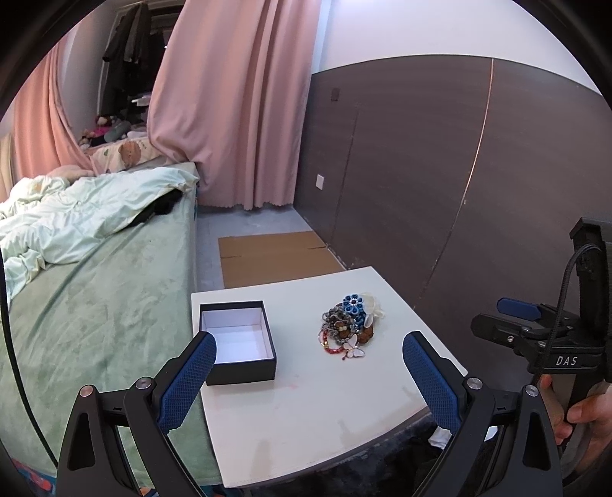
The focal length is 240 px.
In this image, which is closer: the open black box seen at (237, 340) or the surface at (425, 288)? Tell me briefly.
The open black box seen at (237, 340) sits closer.
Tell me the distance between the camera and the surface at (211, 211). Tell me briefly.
The camera is 5.8 feet from the surface at (211, 211).
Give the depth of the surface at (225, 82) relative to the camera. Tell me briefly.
It's about 3.8 feet away.
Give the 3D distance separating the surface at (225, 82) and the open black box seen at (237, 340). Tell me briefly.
~5.3 feet
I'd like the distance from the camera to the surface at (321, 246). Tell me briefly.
5.1 feet from the camera.
